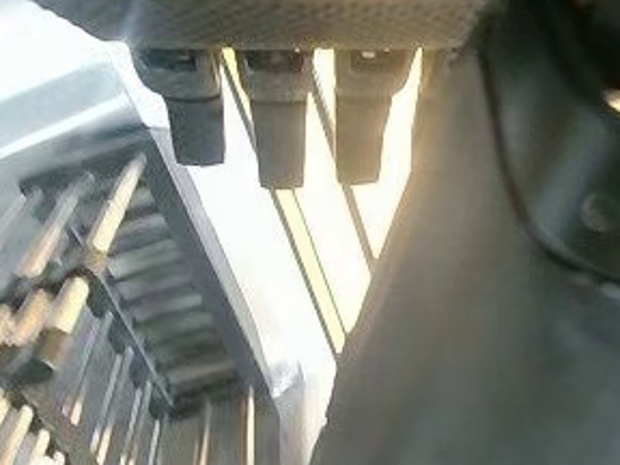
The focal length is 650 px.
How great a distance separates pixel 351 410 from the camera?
0.07m

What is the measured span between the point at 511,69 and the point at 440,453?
0.04m

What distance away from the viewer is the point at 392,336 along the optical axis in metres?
0.06

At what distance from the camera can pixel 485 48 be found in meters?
0.05

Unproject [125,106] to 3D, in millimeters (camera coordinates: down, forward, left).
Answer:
(-80, 437, 119)

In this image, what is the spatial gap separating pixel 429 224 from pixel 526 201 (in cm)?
1.0

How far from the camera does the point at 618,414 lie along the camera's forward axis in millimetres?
54

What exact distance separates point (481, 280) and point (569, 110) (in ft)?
0.05

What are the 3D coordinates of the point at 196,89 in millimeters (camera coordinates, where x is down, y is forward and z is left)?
(-28, 132, 22)

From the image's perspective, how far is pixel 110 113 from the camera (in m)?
0.44

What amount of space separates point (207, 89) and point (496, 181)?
0.302 ft

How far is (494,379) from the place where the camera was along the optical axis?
0.184 feet

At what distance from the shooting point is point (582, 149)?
46mm

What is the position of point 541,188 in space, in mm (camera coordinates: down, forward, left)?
(-3, 49, -17)

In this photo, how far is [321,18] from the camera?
0.227ft

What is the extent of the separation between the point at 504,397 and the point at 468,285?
1.1 centimetres

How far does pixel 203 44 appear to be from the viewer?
0.271ft
